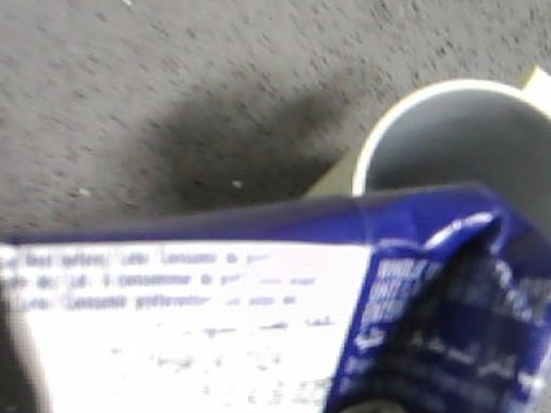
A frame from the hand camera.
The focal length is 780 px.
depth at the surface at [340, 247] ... 0.075 m
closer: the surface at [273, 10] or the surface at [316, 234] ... the surface at [316, 234]
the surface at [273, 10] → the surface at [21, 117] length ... 0.117 m
